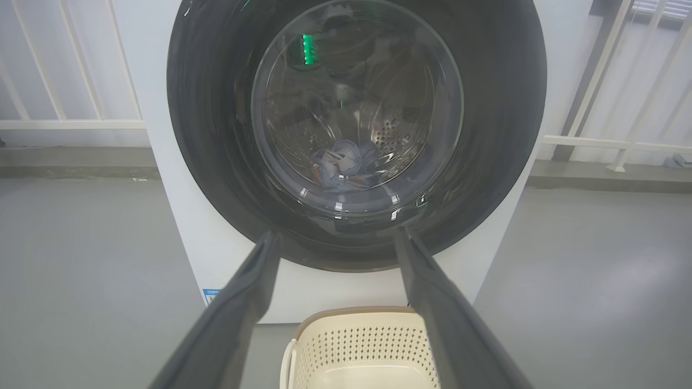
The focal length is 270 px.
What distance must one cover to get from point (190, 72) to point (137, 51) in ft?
0.28

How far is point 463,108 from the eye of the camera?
0.36m

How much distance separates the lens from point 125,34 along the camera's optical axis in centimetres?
30.2

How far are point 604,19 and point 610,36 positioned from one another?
0.243 feet

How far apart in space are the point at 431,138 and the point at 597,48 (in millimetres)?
1300

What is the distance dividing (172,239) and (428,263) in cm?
99.0

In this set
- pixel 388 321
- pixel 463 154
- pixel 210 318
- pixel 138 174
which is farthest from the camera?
pixel 138 174

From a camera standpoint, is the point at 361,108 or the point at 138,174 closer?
the point at 361,108

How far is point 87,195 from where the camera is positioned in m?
1.08

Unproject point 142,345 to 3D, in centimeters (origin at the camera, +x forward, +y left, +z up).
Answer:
(54.8, 44.6, -30.2)

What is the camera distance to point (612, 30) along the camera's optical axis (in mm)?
997

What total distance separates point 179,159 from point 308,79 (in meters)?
0.23

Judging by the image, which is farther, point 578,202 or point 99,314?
point 578,202

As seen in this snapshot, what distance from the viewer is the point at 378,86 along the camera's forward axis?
38.4 cm

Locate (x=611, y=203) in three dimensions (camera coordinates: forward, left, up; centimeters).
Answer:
(123.9, -130.0, 1.9)

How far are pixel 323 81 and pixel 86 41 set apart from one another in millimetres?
1292

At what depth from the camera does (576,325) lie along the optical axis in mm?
645

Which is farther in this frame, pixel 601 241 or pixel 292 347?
pixel 601 241

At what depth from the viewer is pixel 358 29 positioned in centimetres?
32.9

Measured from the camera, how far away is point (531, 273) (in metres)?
0.81

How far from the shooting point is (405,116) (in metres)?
0.41

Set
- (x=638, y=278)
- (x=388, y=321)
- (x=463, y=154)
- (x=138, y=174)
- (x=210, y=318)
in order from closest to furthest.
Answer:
(x=210, y=318) < (x=463, y=154) < (x=388, y=321) < (x=638, y=278) < (x=138, y=174)

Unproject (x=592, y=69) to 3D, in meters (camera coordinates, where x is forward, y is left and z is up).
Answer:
(1.120, -1.102, 0.619)
